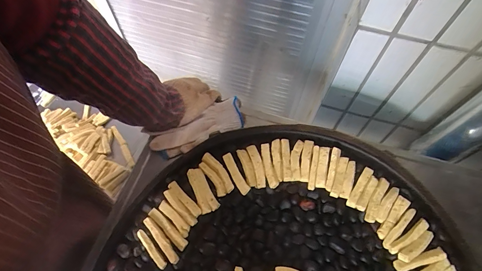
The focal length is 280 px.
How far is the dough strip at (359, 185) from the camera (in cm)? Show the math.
Edges: (369, 168), (349, 206)
Actual span ≈ 7.1 cm
Apparent span = √((369 - 349)² + (206 - 168)²) = 43 px
Depth = focal length × actual span / apparent span = 280 × 7.1 / 43 = 46.2 cm
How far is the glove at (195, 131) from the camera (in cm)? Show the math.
Edges: (150, 148), (240, 110)
Actual span ≈ 18.6 cm
Apparent span = √((240 - 150)² + (148 - 110)²) = 98 px
Depth = focal length × actual span / apparent span = 280 × 18.6 / 98 = 53.1 cm
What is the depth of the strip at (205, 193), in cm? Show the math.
Edges: (191, 168), (212, 211)
Actual span ≈ 7.7 cm
Apparent span = √((212 - 191)² + (211 - 168)²) = 48 px
Depth = focal length × actual span / apparent span = 280 × 7.7 / 48 = 44.9 cm
